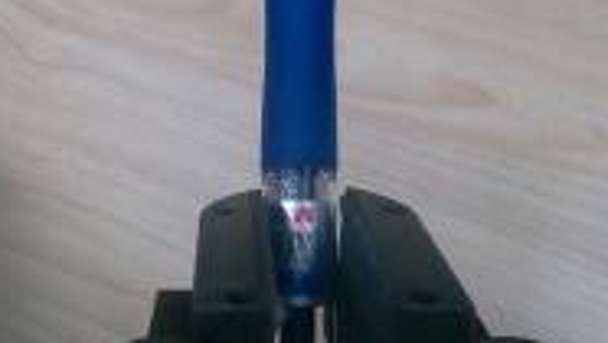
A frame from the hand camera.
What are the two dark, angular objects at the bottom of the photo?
They are the jaws of a gripper.
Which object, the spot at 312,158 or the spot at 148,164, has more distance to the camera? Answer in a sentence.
The spot at 148,164 lies farther out.
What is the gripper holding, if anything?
a blue pen
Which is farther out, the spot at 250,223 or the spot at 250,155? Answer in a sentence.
The spot at 250,155, it's more distant.
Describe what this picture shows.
A blue pen with a clear section sits between two dark gripper jaws, above a light surface with a wood-grain pattern.
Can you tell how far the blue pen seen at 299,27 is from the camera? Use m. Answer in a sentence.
The camera is 0.116 metres from the blue pen seen at 299,27.
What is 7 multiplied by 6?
Seven multiplied by six is 42.
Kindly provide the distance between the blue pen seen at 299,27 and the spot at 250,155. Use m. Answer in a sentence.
It's about 0.104 metres.
